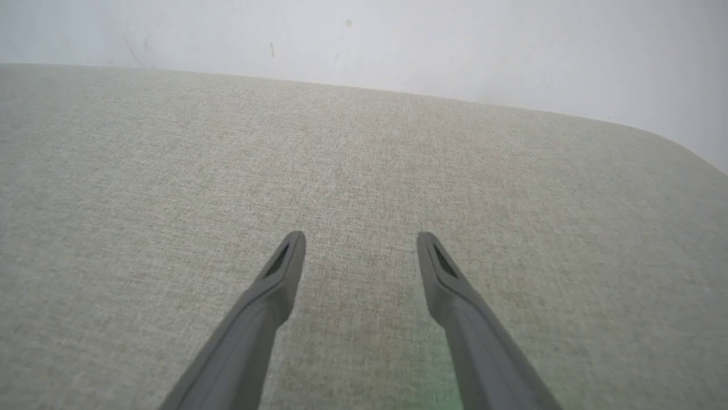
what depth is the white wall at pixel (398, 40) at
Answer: 0.403 m
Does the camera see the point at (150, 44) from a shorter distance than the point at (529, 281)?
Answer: No
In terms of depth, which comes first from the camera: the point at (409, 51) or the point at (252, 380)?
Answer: The point at (252, 380)
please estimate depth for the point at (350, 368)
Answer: 0.092 m
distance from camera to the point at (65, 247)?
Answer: 0.115 m
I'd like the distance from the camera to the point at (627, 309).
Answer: 0.114 m
